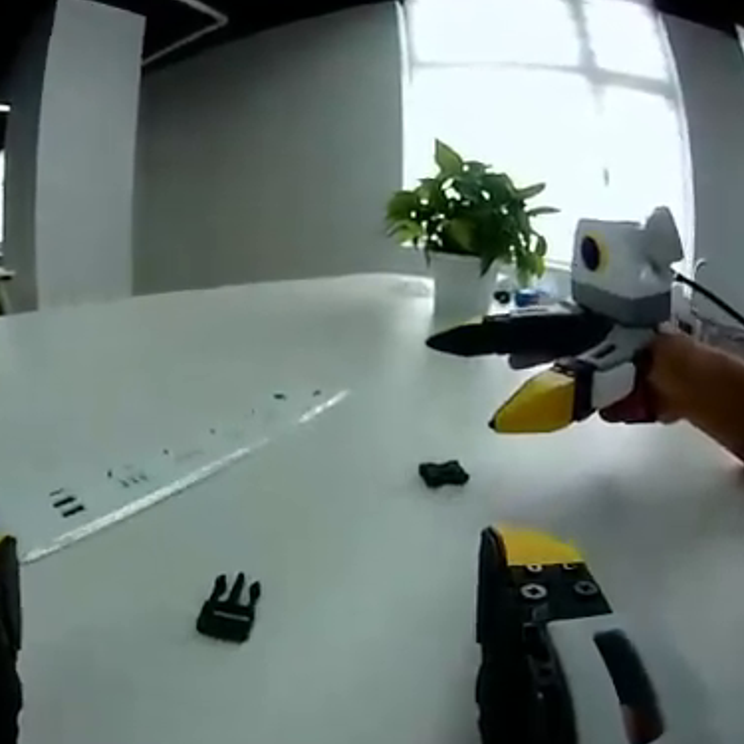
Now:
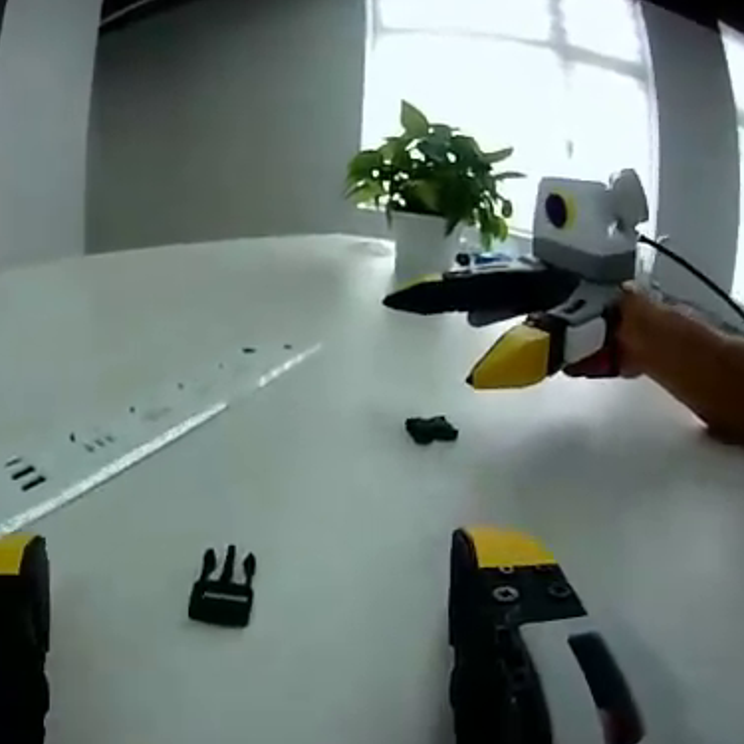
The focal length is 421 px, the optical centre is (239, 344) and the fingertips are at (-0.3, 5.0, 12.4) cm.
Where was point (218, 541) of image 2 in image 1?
[231, 568]
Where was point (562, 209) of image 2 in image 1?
[596, 252]
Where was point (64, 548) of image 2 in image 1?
[93, 569]
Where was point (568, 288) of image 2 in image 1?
[602, 332]
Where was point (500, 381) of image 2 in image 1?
[525, 426]
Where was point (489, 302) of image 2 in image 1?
[528, 345]
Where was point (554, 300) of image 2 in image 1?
[586, 345]
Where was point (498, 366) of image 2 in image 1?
[522, 411]
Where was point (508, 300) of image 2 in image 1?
[546, 344]
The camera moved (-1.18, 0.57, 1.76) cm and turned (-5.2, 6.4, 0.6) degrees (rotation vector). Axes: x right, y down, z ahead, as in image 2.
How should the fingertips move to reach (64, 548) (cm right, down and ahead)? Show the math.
Match in image 1: (93, 569)
Lens distortion: too large to triangulate
Estimated depth ≈ 13.1 cm
Right of the camera ≈ -6.4 cm
Down from the camera ≈ 7.5 cm
Offset = (right, down, depth) − fingertips = (-6.4, 7.5, 13.1) − (-0.3, 5.0, 12.4) = (-6.1, 2.5, 0.7) cm
Between the fingers? no
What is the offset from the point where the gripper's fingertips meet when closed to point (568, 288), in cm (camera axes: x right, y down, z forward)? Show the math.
Match in image 1: (602, 332)
Lens distortion: too large to triangulate
Estimated depth ≈ 22.6 cm
Right of the camera ≈ 23.1 cm
Down from the camera ≈ -3.9 cm
Offset = (right, down, depth) − fingertips = (23.1, -3.9, 22.6) − (-0.3, 5.0, 12.4) = (23.4, -8.9, 10.2) cm
Between the fingers? no
